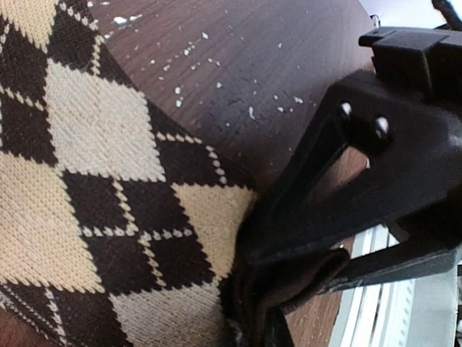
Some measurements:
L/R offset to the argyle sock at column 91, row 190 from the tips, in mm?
left 47
